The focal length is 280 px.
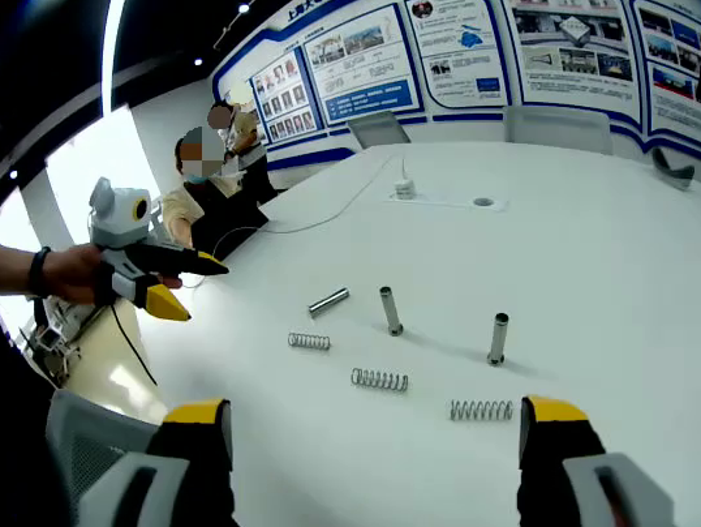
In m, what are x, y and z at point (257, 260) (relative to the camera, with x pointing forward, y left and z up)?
(0.540, 0.191, 0.008)

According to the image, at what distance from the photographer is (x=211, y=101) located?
145.07 inches

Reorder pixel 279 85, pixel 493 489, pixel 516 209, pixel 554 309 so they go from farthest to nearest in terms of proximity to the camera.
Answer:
pixel 279 85 > pixel 516 209 > pixel 554 309 > pixel 493 489

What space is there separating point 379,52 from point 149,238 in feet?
8.096

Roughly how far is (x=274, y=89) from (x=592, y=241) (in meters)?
3.590

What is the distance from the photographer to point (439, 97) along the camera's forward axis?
1.866m

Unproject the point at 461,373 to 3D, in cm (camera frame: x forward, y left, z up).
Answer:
(21.9, -9.9, -10.0)

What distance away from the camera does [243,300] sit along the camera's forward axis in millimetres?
431

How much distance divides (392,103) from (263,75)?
190.3 centimetres

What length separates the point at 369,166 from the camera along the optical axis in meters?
0.915

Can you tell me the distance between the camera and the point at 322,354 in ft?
0.951

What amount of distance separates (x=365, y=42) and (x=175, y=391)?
8.871 feet

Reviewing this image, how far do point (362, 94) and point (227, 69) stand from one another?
2567 millimetres

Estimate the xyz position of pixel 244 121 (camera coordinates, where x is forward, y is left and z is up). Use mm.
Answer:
(2002, 931, 1205)

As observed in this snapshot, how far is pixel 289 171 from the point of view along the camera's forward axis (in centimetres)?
361.4

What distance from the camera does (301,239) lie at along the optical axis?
55.6 cm

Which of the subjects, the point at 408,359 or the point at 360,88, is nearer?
the point at 408,359

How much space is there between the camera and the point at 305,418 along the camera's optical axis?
227 mm

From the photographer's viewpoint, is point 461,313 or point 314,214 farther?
point 314,214

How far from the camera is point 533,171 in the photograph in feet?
1.822

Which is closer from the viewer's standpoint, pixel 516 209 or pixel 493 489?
pixel 493 489

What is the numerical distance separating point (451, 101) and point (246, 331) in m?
2.237

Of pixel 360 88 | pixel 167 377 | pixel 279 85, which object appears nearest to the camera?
pixel 167 377
